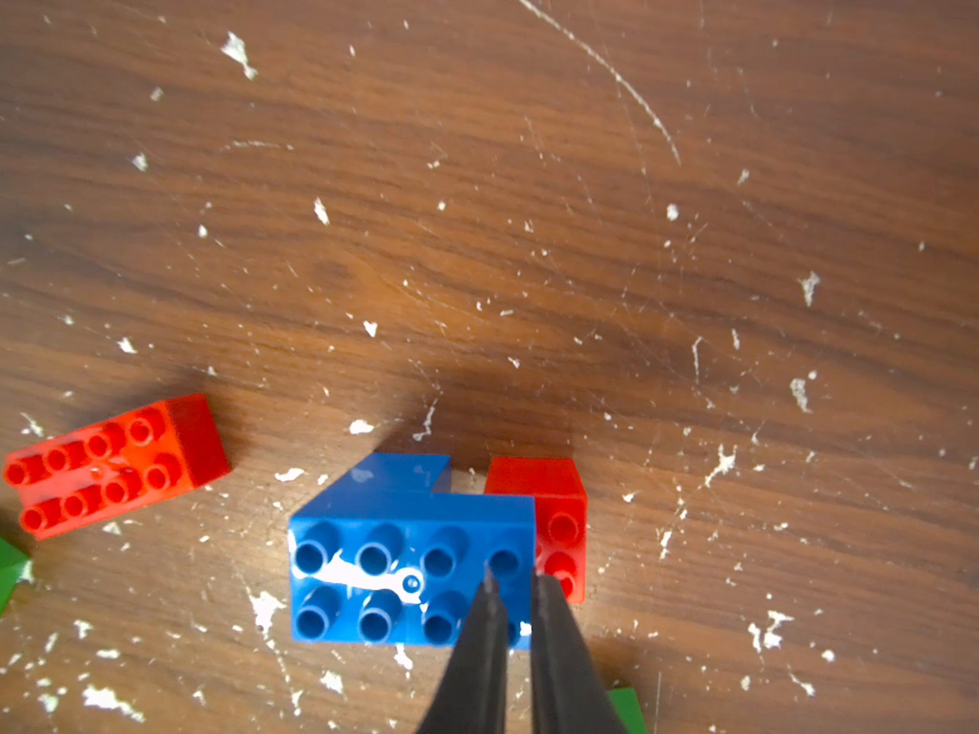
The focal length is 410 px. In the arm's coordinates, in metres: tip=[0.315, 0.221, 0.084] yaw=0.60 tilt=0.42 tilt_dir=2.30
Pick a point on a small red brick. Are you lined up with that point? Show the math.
Small red brick: pixel (559, 509)
Where the gripper would land: (515, 503)
Offset right in the image ≈ 0.014 m
Offset up in the image ≈ 0.012 m
Image right, in the arm's axes = (cos(yaw), sin(yaw)) = (cos(0.60), sin(0.60)) = (0.825, 0.565)
Image up, in the arm's axes = (-sin(yaw), cos(yaw)) = (-0.565, 0.825)
Move = offset right * image right + offset up * image up = 0.014 * (0.825, 0.565) + 0.012 * (-0.565, 0.825) = (0.005, 0.018) m
Target = tip + move = (0.315, 0.221) + (0.005, 0.018) = (0.320, 0.239) m
Distance to move = sqrt(0.005^2 + 0.018^2) = 0.019 m
Lined up (within 0.02 m)? 0.019 < 0.02, so yes
